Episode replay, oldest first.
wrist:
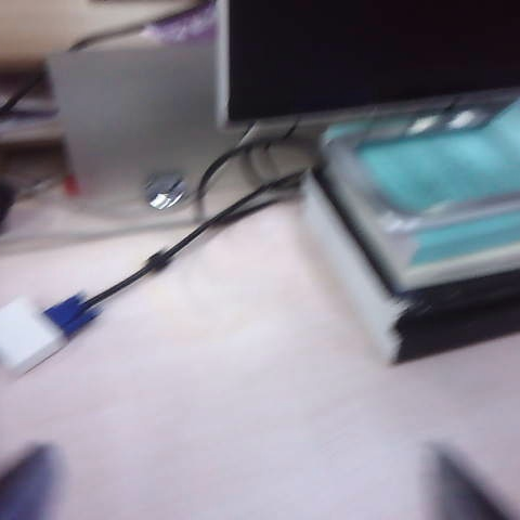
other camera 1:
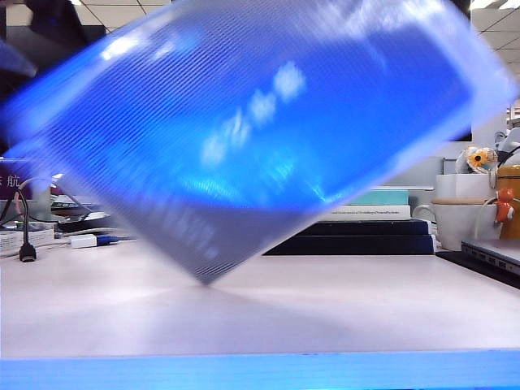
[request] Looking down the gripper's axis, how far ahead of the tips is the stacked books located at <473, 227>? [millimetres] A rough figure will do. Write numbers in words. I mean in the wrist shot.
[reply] three hundred two millimetres
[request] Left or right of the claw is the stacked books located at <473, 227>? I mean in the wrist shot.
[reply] right
